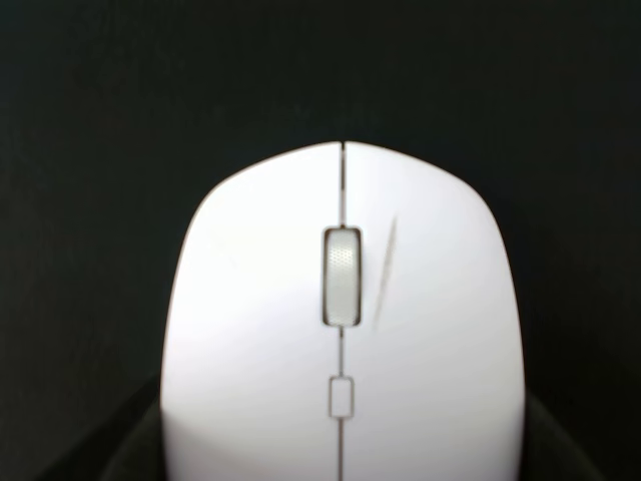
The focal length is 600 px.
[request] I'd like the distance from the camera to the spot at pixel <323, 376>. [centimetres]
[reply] 9.4 cm
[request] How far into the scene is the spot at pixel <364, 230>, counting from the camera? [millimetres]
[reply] 98 mm
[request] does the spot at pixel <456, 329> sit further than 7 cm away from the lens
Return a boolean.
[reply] true
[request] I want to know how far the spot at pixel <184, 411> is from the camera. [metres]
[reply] 0.098 m
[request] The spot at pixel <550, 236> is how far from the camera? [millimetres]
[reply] 122 mm
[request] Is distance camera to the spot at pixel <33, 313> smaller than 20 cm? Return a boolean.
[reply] true
